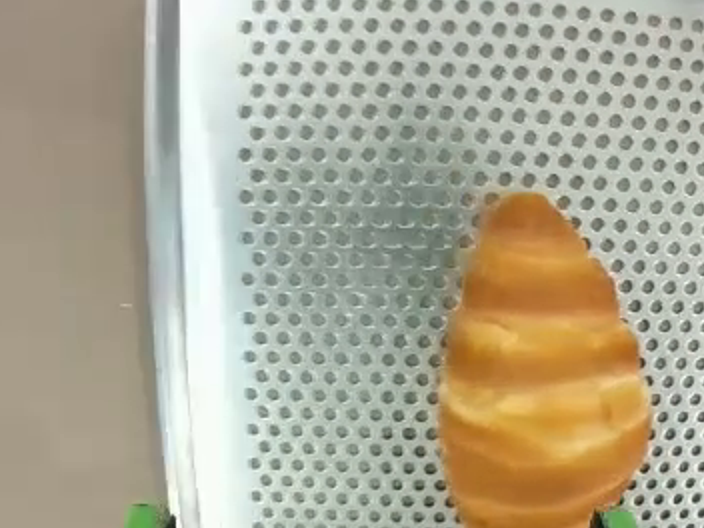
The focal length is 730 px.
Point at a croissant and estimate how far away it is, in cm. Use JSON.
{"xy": [543, 395], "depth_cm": 20.5}
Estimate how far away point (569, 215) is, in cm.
23.5
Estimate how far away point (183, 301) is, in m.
0.245
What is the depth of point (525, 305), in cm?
20.7
